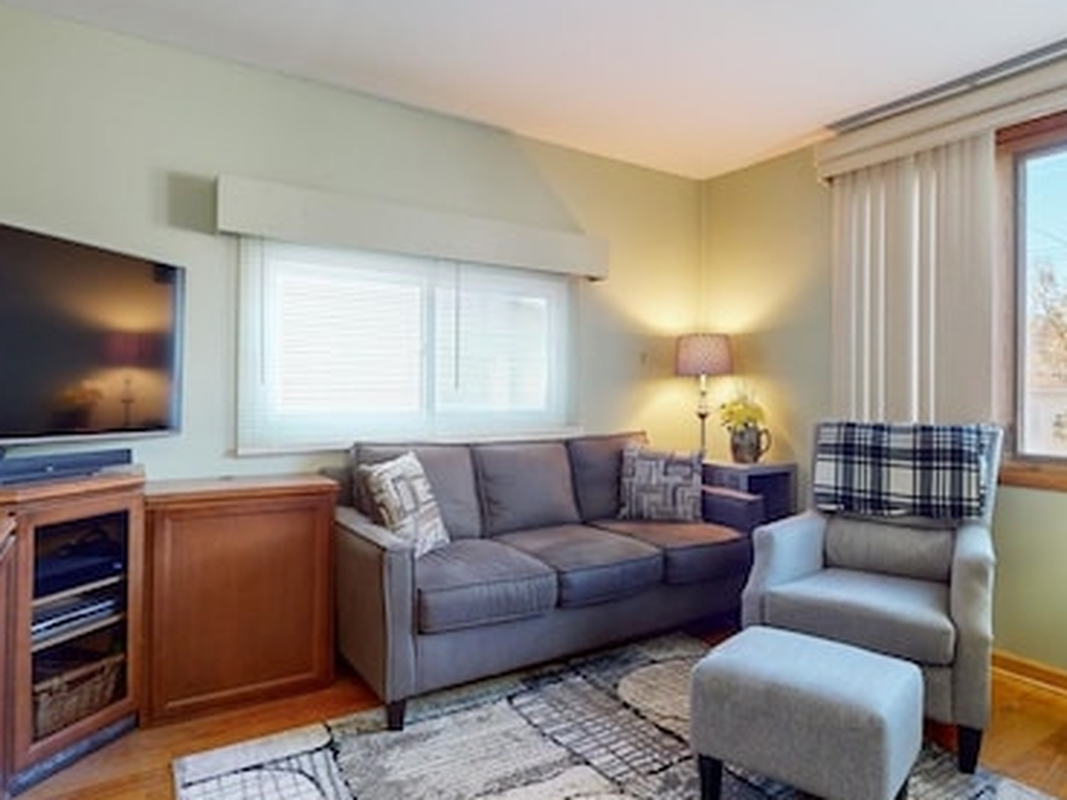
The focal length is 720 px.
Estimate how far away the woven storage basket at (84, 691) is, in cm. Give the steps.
Edge pixels: (31, 711), (126, 666)
Physical size ≈ 31.9 cm
Size in the image = √((126 - 31)² + (711 - 666)²) = 105 px
Distance from the camera = focal length × physical size / size in the image = 720 × 31.9 / 105 = 218.7 cm
